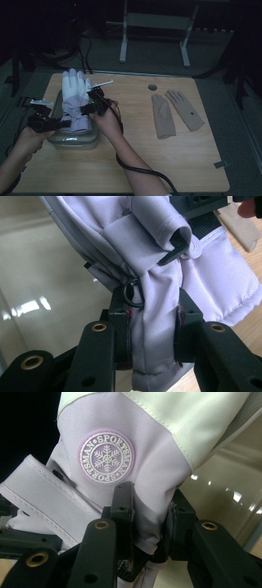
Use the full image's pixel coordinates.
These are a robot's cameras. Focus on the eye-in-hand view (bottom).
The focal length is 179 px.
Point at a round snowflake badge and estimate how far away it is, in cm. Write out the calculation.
Position in the image: (105, 456)
Edge pixels: (82, 466), (131, 449)
Size in pixels = √((131 - 82)² + (466 - 449)²) = 52 px
True size ≈ 2.7 cm
Depth = focal length · true size / size in pixels = 179 · 2.7 / 52 = 9.3 cm
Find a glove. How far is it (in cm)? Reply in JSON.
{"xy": [147, 514], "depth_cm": 8.8}
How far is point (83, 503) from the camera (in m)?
0.104
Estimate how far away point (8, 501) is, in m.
0.139
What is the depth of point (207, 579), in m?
0.064
